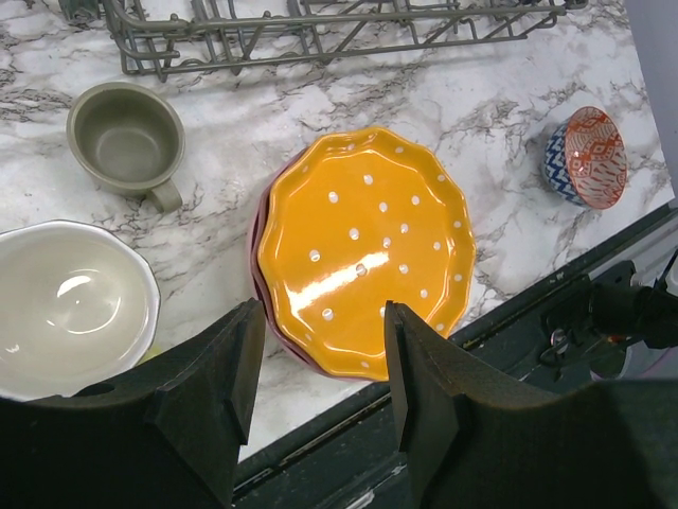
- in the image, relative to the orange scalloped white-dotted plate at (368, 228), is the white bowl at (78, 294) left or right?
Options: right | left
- left
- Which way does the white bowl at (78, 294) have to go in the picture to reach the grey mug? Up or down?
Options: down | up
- up
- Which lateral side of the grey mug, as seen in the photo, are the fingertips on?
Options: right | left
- right
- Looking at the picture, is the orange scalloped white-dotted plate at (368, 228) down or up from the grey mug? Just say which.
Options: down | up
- down
